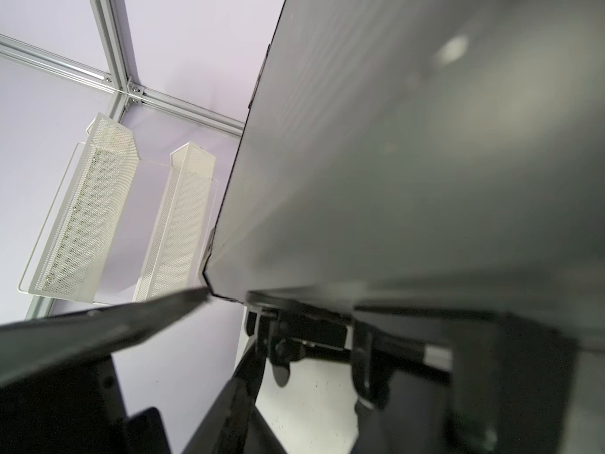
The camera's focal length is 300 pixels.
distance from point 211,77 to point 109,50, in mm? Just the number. 215
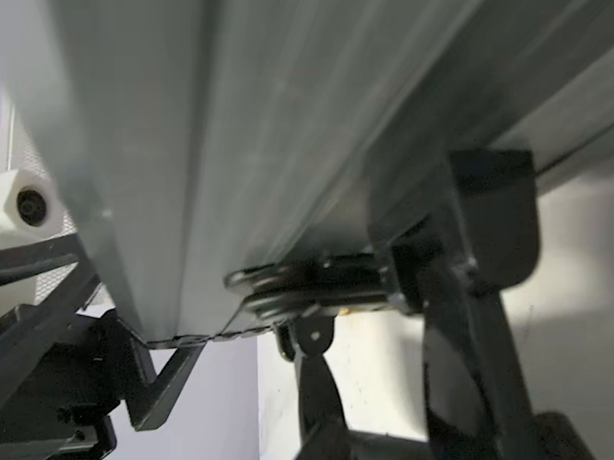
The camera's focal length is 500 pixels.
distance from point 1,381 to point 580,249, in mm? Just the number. 222
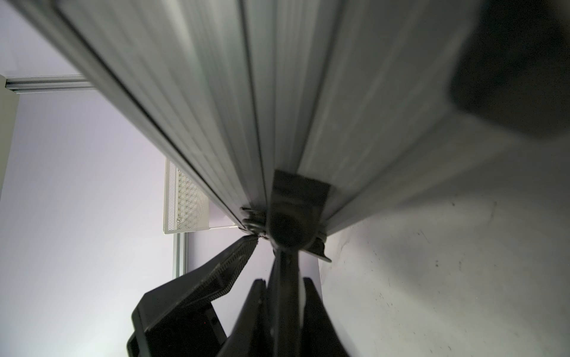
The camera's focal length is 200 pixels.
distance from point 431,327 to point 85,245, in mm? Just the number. 831
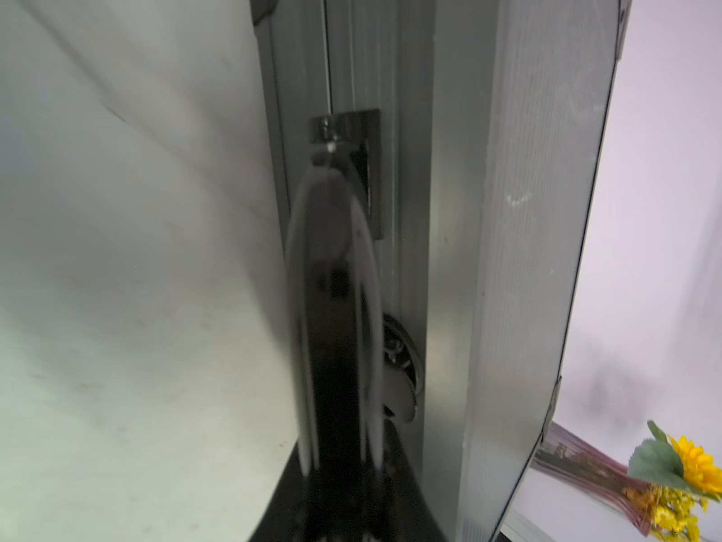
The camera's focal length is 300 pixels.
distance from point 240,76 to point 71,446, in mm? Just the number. 147
